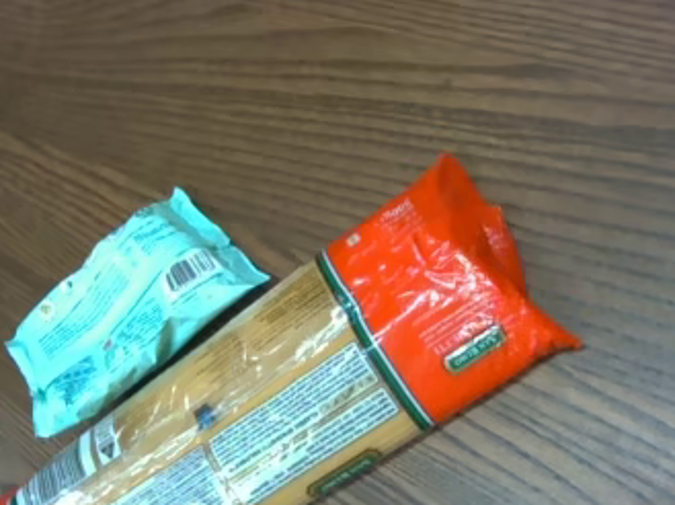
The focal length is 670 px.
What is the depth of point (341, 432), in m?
0.26
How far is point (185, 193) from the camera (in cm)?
35.7
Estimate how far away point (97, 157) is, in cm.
39.8
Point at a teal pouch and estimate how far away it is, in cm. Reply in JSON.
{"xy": [167, 272], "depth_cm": 31.4}
